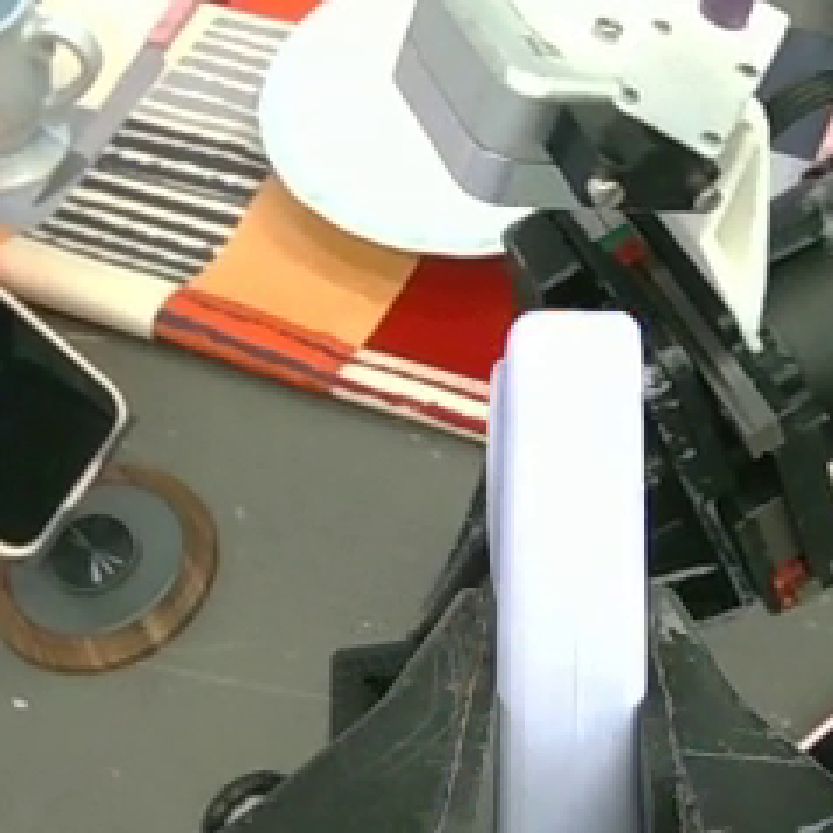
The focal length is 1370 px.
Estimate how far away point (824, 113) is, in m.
0.696
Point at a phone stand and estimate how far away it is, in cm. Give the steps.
Position in the image: (113, 586)
Opposite edges: (18, 652), (202, 502)
Size in pixels = √((202 − 18)² + (652 − 502)²) = 237 px
True size ≈ 9.2 cm
Depth = focal length × true size / size in pixels = 1370 × 9.2 / 237 = 53.2 cm
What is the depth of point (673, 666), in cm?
11.6
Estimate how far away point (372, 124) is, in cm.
67.3
